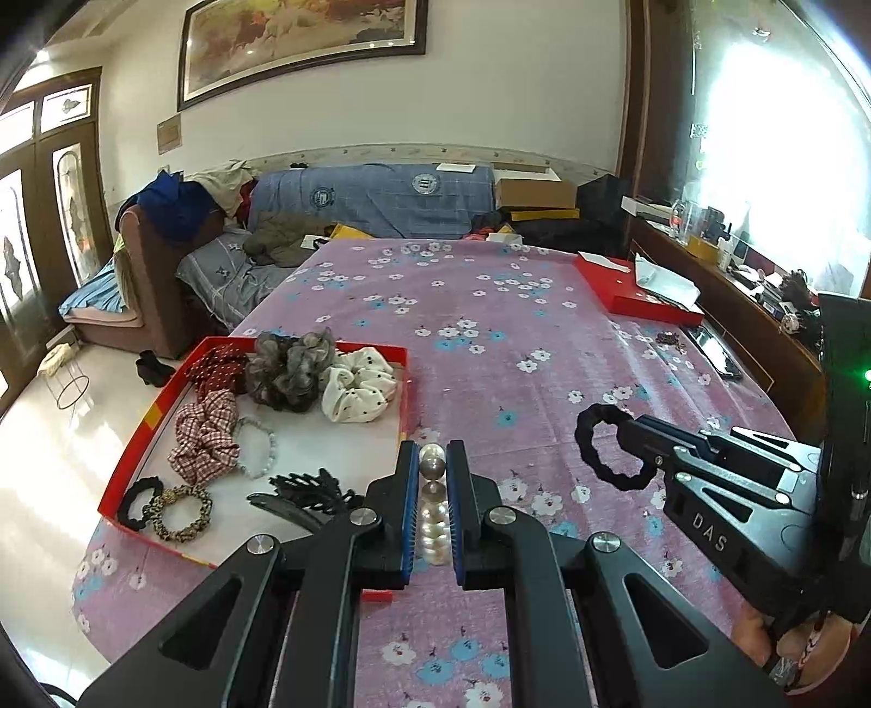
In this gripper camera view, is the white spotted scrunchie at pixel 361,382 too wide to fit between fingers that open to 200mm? no
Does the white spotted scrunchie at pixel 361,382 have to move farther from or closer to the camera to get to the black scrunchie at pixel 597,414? closer
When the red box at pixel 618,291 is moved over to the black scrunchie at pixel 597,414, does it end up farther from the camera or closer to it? closer
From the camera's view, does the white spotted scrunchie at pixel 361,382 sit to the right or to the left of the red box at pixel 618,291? left
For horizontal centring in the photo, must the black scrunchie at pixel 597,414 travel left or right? left
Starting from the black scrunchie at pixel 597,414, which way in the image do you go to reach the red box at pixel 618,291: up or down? up
